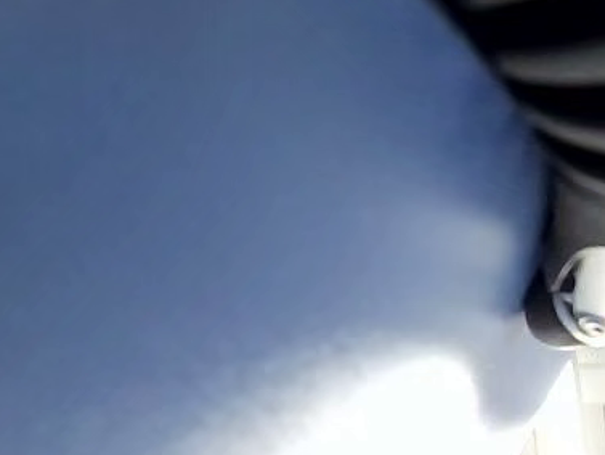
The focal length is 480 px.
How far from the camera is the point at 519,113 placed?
81mm

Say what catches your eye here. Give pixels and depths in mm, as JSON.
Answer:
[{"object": "blue folder", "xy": [74, 198], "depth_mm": 50}]

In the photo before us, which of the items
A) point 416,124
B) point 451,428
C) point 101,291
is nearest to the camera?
point 101,291

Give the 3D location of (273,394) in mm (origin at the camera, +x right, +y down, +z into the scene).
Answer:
(-5, 29, 82)

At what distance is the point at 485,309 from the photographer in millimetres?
101

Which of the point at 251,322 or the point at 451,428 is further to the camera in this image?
the point at 451,428

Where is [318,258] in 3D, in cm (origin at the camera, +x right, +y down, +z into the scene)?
(0.3, 0.5, 7.7)

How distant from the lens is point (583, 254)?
0.09m

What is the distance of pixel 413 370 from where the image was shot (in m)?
0.10

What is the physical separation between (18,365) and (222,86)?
42 mm

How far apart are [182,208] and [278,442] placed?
4.8cm

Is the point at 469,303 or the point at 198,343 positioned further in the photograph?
the point at 469,303

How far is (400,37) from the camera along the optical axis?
0.07 m

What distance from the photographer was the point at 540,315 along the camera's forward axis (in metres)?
0.10

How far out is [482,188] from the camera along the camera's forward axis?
0.303 feet

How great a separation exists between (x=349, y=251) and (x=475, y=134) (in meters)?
0.03

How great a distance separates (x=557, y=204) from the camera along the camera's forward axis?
0.10 meters

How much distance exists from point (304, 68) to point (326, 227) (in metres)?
0.02
